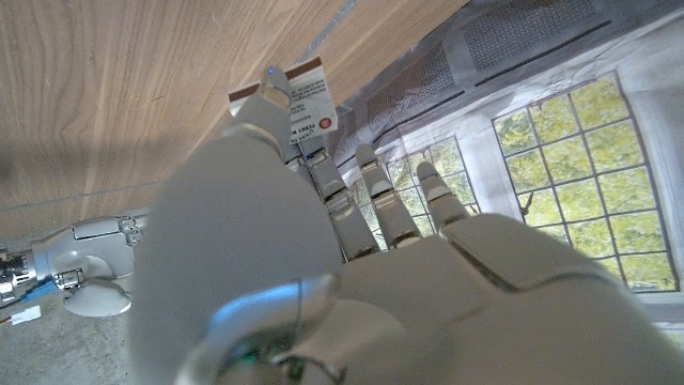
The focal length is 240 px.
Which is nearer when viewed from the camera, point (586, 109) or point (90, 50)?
point (90, 50)

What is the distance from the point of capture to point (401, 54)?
1.815 feet

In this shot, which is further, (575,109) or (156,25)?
(575,109)

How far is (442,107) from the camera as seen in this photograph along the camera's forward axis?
1.609 feet

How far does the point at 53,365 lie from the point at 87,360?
0.056 metres

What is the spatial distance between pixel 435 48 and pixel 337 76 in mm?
214

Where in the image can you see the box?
[305,102]

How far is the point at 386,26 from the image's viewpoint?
42.9cm

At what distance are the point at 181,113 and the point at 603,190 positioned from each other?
2.348ft

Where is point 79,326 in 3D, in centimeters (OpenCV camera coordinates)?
(-65.5, 30.0, 60.7)

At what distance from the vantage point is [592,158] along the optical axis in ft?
1.268

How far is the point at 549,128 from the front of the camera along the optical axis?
16.14 inches

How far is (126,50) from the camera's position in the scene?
0.265 metres

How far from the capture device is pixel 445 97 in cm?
48.6

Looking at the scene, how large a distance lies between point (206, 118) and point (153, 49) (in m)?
0.185

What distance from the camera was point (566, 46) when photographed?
0.392m

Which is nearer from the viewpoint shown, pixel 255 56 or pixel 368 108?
pixel 255 56

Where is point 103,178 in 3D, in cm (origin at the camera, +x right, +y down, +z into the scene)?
(-49.1, -3.9, 50.0)
